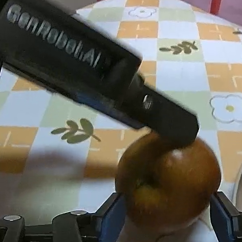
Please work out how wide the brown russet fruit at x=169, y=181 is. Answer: 1.9 in
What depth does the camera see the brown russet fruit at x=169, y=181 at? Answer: 5.2 in
